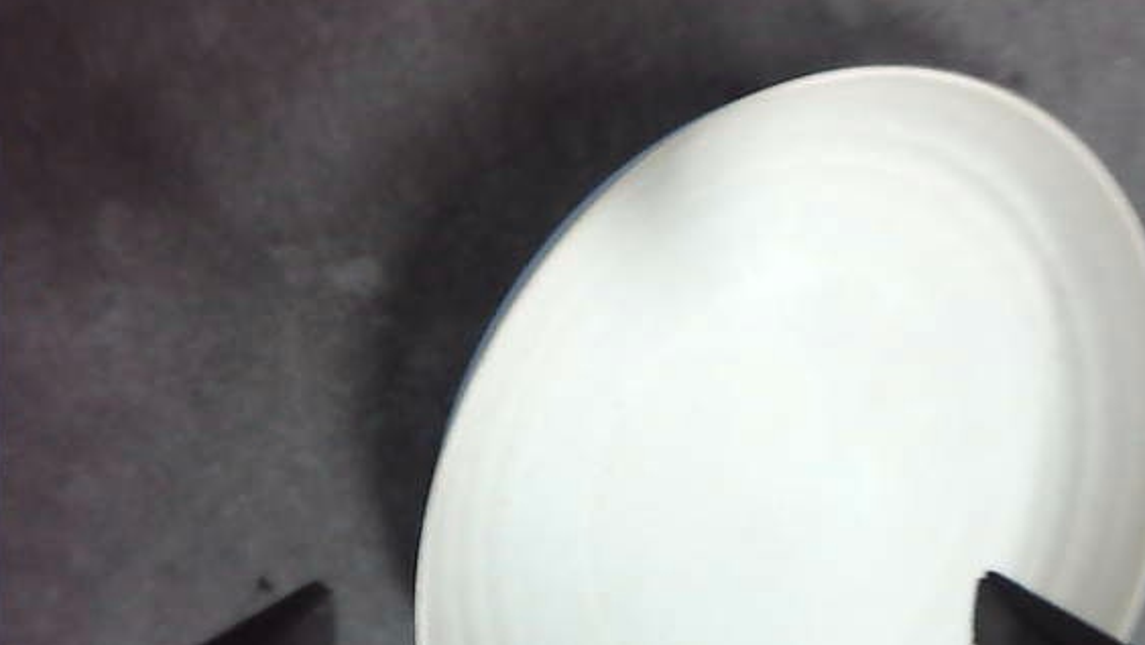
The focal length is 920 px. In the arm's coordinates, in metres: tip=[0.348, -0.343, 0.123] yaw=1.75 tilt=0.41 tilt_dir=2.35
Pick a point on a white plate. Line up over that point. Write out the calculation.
White plate: at (838, 365)
Spot straight below the gripper: (531, 471)
Offset right in the image: about 0.080 m
Offset up in the image: about 0.020 m
Image right, in the arm's axes = (cos(yaw), sin(yaw)) = (cos(1.75), sin(1.75)) = (-0.178, 0.984)
Image up, in the arm's axes = (-sin(yaw), cos(yaw)) = (-0.984, -0.178)
Move = offset right * image right + offset up * image up = 0.080 * (-0.178, 0.984) + 0.020 * (-0.984, -0.178) = (-0.034, 0.075) m
Goal = tip + move = (0.348, -0.343) + (-0.034, 0.075) = (0.314, -0.268) m
Distance to move = sqrt((-0.034)^2 + 0.075^2) = 0.082 m
Lined up already (within 0.02 m)? 0.082 >= 0.02, so no
